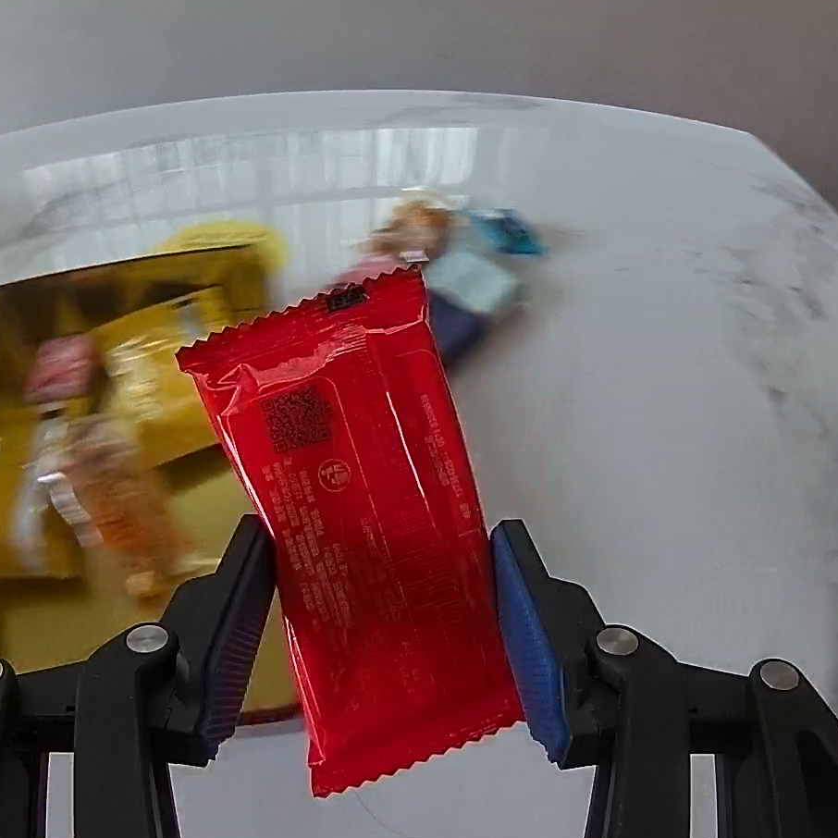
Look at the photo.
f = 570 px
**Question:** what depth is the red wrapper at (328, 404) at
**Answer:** roughly 11.6 centimeters

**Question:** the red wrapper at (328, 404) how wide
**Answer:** roughly 4.2 centimeters

